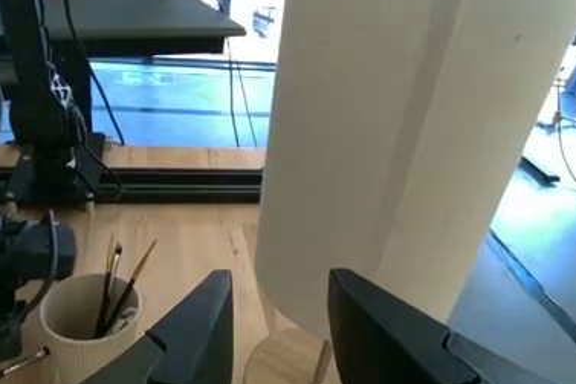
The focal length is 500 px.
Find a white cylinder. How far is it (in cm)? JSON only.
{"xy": [434, 11], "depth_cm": 20.7}
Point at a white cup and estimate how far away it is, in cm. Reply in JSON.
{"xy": [84, 352], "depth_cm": 38.9}
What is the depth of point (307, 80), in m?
0.261
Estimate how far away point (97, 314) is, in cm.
45.2
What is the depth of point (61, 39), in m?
0.924
